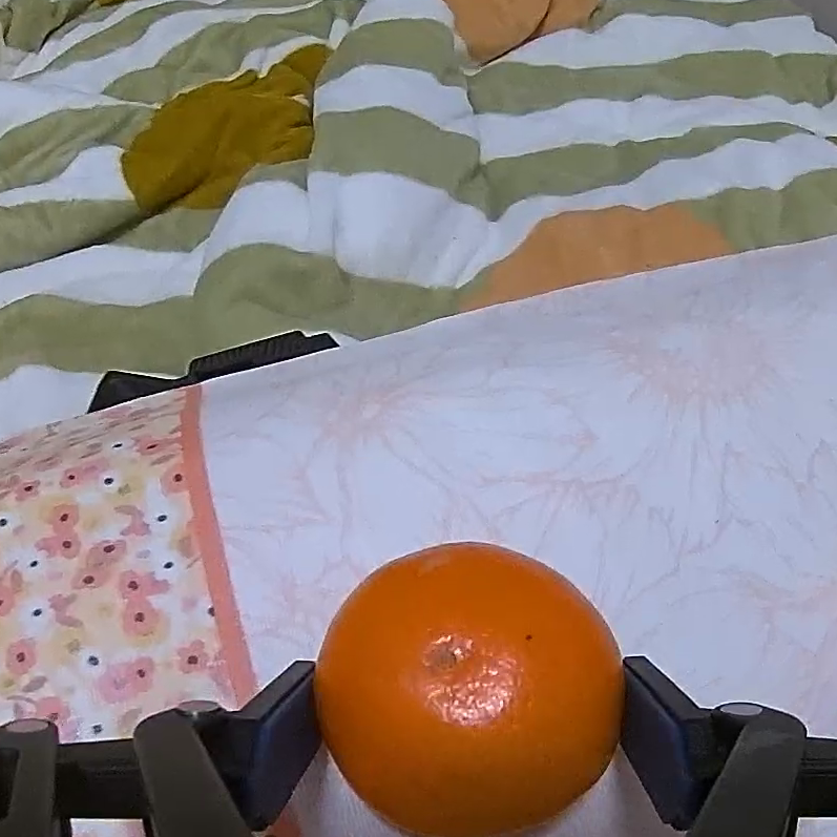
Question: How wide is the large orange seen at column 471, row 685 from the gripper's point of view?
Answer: ~5.4 centimetres.

